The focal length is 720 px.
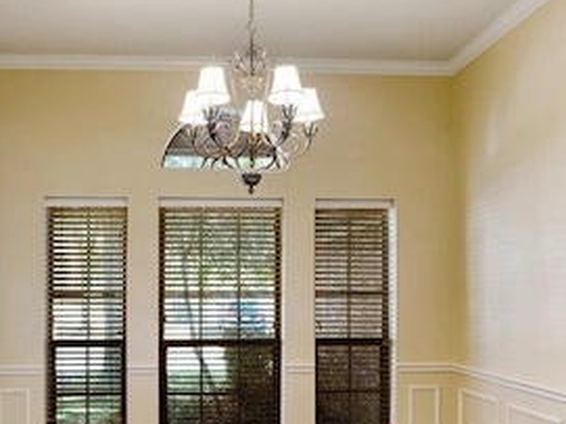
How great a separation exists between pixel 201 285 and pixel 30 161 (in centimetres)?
152

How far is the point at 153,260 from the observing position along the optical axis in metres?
5.14

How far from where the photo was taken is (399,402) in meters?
5.33

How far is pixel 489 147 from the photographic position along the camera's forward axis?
4981 mm

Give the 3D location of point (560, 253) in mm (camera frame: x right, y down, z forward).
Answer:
(1486, 243, 4030)

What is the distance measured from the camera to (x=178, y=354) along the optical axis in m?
5.17

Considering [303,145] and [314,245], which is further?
[314,245]

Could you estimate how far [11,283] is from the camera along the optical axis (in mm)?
4956

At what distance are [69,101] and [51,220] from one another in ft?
2.85

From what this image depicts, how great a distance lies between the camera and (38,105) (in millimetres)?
5149

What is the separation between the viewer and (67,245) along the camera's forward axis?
16.8 ft

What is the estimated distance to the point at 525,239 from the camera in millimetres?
4436

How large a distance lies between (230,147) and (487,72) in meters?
2.25

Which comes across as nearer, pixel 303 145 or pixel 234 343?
pixel 303 145

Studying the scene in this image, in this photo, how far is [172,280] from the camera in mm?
5226

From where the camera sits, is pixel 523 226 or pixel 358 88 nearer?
pixel 523 226

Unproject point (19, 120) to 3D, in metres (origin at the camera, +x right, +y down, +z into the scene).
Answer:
(-1.90, -0.65, 5.12)

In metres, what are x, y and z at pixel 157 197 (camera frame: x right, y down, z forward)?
(-0.92, -0.10, 5.19)

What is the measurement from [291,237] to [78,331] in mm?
1713

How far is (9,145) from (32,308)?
3.87ft

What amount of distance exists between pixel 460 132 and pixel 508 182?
875 millimetres
